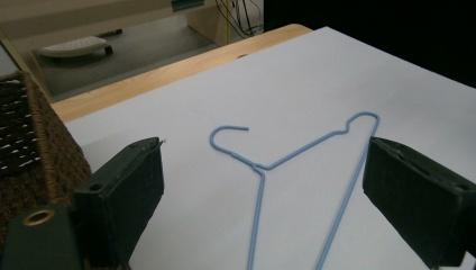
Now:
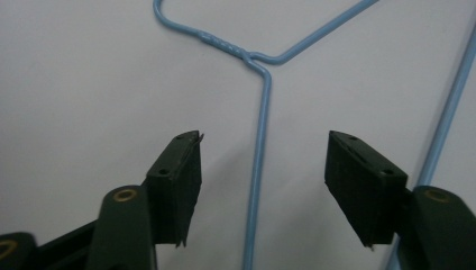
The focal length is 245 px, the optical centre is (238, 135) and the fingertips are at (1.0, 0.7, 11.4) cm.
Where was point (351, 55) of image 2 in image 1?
[304, 168]
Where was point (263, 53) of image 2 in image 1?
[261, 164]
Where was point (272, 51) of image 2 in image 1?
[266, 163]
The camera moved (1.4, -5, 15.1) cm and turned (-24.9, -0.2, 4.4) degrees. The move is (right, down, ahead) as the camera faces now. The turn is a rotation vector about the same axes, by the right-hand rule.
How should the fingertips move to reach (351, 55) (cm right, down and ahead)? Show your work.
In image 1: (304, 168)
Lens distortion: small
With the camera's turn undone = (304, 168) rotated by (24.9, 0.2, -4.4) degrees = (306, 54)
Shift in x = 306 - 351 = -45 px
Pixels from centre = 306 - 238 = 68 px
Depth = (focal length · move right - pixels from centre · move ahead) / shift = (245 · 1.4 - 68 · 15.1) / (-45) = (343 - 1026.8) / (-45) = -683.8 / (-45) = 15.2 cm
Right of the camera = (x - centre x) · depth / focal length = (351 - 238) · 15.2 / 245 = 7.0 cm
Down from the camera = (y - centre y) · depth / focal length = (55 - 135) · 15.2 / 245 = -5.0 cm
Offset = (right, down, depth) - fingertips = (7.0, -5.0, 15.2) - (1.0, 0.7, 11.4) = (6.0, -5.7, 3.8) cm
Between the fingers? no
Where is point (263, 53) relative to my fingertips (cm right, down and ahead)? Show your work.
In image 1: (261, 164)
Lens distortion: small
With the camera's turn undone = (261, 164) rotated by (24.9, 0.2, -4.4) degrees = (261, 53)
Shift in x = 261 - 263 = -2 px, too small to triangulate
Depth by eye ≈ 15.4 cm
Right of the camera = (x - centre x) · depth / focal length = (263 - 238) · 15.4 / 245 = 1.6 cm
Down from the camera = (y - centre y) · depth / focal length = (53 - 135) · 15.4 / 245 = -5.2 cm
Offset = (right, down, depth) - fingertips = (1.6, -5.2, 15.4) - (1.0, 0.7, 11.4) = (0.6, -5.9, 4.0) cm
Between the fingers? no
